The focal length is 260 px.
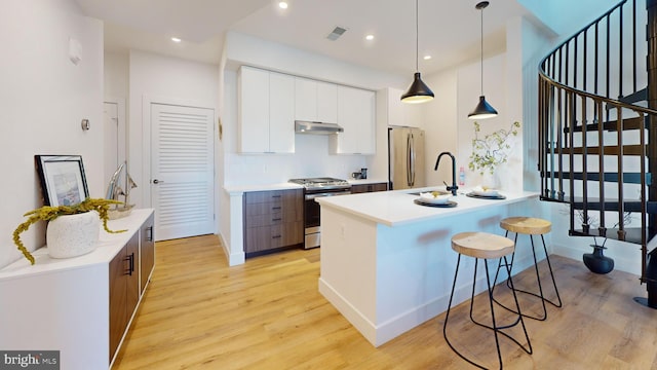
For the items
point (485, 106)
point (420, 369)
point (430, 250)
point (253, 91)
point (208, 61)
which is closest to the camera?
point (420, 369)

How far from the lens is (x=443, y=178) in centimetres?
486

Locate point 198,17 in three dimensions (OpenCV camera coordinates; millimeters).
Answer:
(-1065, -1368, 2137)

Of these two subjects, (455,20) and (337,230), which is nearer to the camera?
(337,230)

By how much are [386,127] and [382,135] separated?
148mm

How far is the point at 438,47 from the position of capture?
3.88 metres

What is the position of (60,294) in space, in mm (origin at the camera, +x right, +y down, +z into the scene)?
(-1296, 528, 1258)

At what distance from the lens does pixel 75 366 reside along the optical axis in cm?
129

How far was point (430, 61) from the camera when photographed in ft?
14.4

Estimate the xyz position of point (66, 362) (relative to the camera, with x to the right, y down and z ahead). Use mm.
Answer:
(-1280, 864, 1271)

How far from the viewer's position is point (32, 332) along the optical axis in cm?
121

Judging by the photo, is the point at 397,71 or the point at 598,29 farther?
the point at 397,71

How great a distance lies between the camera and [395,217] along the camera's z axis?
167 centimetres

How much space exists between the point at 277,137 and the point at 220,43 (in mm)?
1474

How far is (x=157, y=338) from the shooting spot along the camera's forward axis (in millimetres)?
1862

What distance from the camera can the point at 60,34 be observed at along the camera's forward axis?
1787 mm

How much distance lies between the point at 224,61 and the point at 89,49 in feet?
5.05

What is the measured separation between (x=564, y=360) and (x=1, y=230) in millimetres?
3251

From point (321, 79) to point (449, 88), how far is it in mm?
2372

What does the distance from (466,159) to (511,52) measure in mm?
1349

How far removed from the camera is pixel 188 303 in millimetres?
2338

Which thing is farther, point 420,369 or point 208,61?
point 208,61

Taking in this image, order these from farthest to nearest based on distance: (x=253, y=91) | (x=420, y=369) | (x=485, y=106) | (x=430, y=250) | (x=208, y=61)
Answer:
1. (x=208, y=61)
2. (x=253, y=91)
3. (x=485, y=106)
4. (x=430, y=250)
5. (x=420, y=369)
